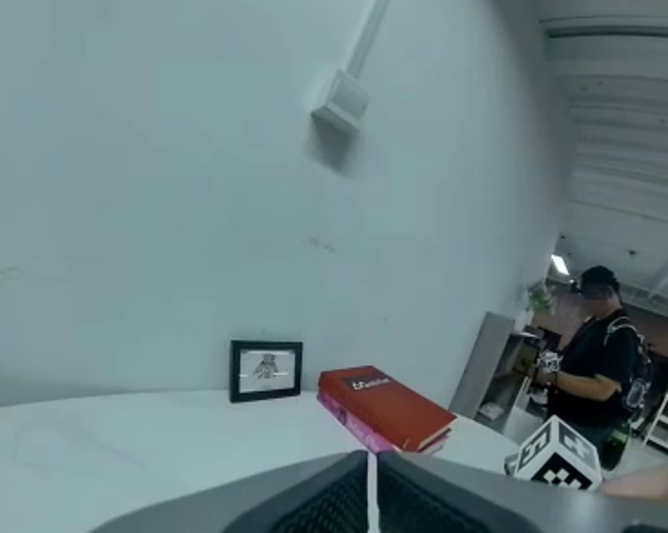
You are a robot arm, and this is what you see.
(1) Camera-to-surface at column 381, row 379 range? Answer in mm.
Solution: Roughly 580mm.
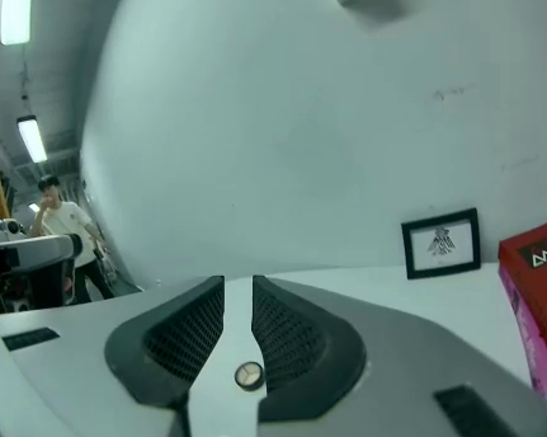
(2) Camera-to-surface at column 80, row 98 range? Answer in mm.
Solution: Roughly 1087mm.
